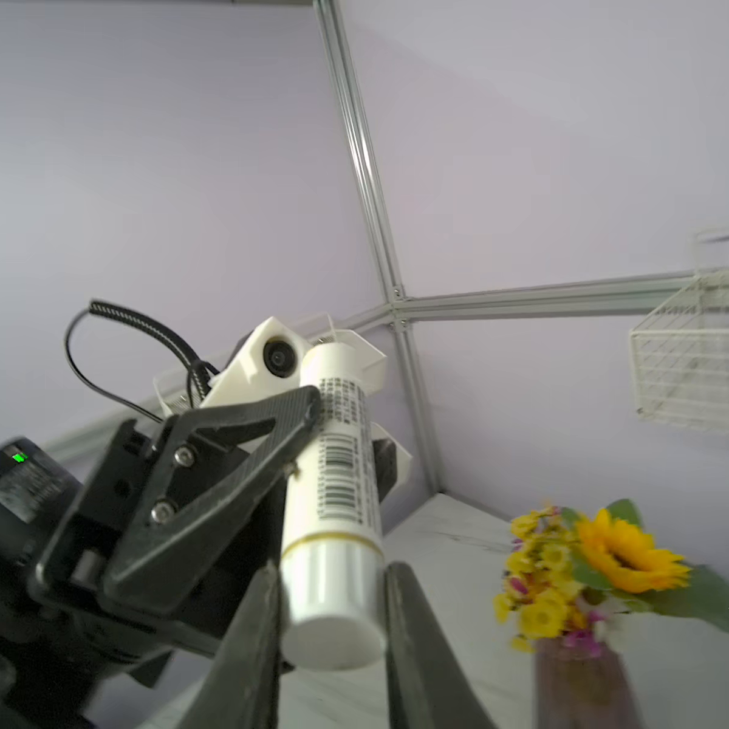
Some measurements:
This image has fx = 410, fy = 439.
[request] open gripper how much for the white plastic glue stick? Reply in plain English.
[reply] The white plastic glue stick has a width of 23 millimetres.
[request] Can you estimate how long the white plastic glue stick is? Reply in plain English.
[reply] Lengthwise, the white plastic glue stick comes in at around 93 millimetres.
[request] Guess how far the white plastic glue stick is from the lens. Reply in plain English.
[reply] From the lens, the white plastic glue stick is about 86 millimetres away.
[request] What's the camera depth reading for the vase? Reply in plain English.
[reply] In this image, the depth of the vase is roughly 349 millimetres.
